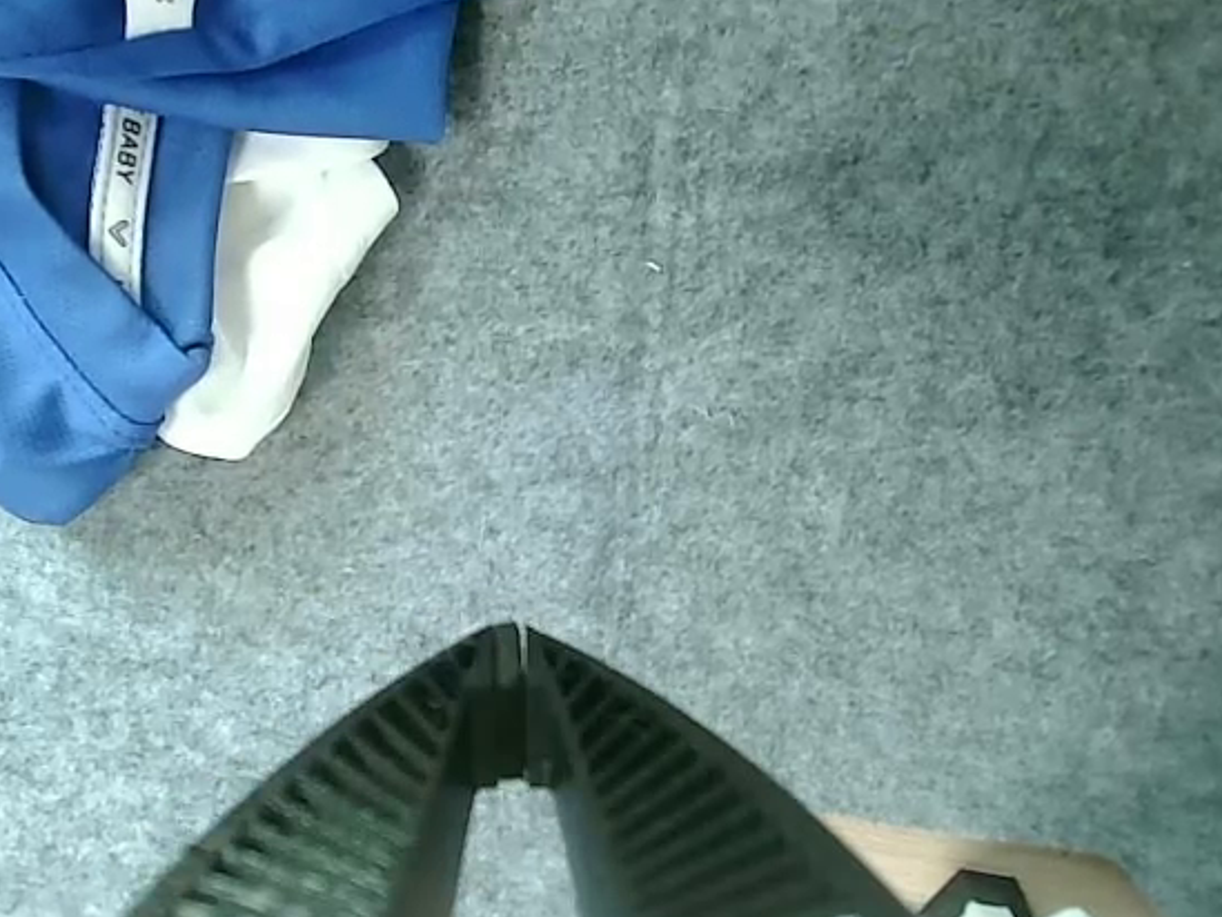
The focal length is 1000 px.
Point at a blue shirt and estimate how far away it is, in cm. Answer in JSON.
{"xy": [27, 279], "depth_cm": 20.5}
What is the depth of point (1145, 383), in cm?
21.9
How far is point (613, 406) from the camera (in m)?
0.239
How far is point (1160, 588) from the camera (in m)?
0.226
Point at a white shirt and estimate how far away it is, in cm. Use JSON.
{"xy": [283, 279], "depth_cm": 22.2}
